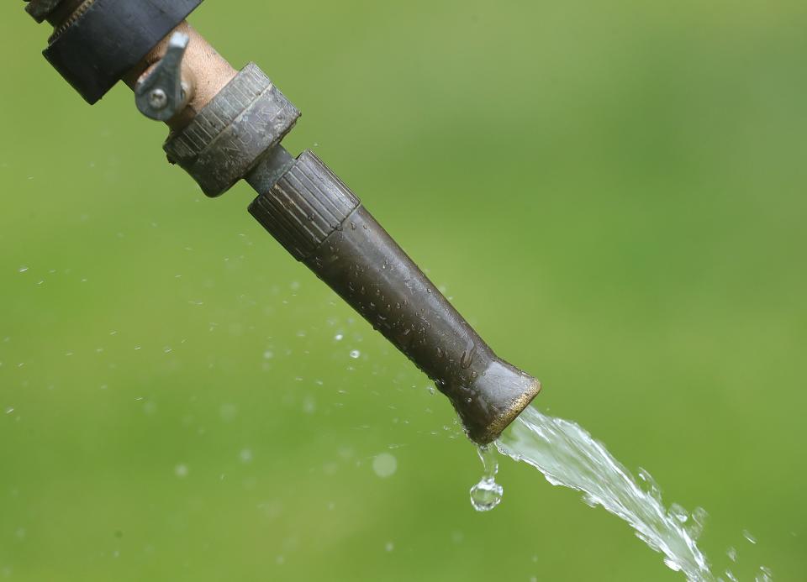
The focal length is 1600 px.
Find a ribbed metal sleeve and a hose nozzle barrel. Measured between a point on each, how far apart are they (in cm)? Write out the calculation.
Ribbed metal sleeve: at (302, 204), depth ≈ 48.6 cm
Hose nozzle barrel: at (388, 289), depth ≈ 49.3 cm
Gap across the image ≈ 3.7 cm
Depth gap = 49.3 − 48.6 = 0.7 cm
Distance = √(gap across the image² + depth gap²) = √(3.7² + 0.7²) = 3.8 cm
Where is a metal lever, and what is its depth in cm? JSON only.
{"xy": [165, 83], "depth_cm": 46.0}
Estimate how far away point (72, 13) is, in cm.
47.6
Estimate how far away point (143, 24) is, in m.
0.470
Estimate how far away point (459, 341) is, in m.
0.502
